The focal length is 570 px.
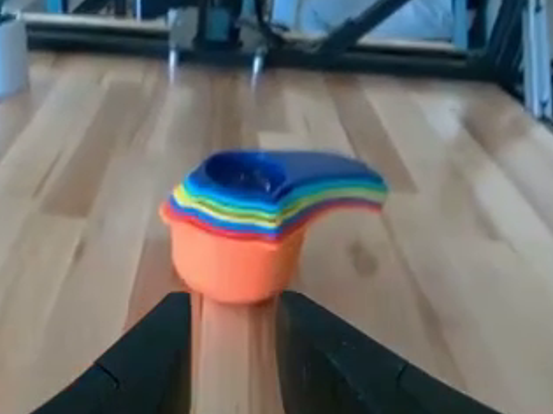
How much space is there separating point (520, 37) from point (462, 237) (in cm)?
41.2

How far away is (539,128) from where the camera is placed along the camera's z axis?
0.666 metres

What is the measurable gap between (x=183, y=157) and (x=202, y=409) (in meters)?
0.275

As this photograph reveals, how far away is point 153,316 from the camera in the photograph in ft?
0.300

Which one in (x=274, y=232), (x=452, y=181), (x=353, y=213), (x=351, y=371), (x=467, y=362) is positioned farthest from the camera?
(x=452, y=181)

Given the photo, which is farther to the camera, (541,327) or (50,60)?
(50,60)

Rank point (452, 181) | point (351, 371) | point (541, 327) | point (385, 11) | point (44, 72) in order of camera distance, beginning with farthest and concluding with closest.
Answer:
point (385, 11) → point (44, 72) → point (452, 181) → point (541, 327) → point (351, 371)

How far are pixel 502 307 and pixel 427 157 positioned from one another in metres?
0.215

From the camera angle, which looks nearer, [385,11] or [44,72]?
[44,72]

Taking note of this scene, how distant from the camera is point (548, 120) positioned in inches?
27.12

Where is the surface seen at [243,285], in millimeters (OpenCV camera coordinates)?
(-20, 45, 328)

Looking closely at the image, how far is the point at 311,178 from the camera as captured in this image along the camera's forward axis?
1.135ft

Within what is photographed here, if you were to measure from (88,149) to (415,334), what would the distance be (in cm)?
31.3

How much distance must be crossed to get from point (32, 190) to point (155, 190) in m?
0.096

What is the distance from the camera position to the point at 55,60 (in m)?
0.684

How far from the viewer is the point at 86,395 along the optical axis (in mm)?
63

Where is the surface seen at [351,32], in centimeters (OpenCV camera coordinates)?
(9.1, -21.9, 74.3)

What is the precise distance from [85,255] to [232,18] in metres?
0.447

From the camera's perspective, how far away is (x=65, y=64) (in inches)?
26.62

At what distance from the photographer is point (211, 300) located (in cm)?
34.5

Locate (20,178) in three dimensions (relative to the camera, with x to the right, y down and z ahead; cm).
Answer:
(-20.7, -2.4, 43.5)

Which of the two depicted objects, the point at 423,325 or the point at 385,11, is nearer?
the point at 423,325

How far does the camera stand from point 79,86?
61.9cm
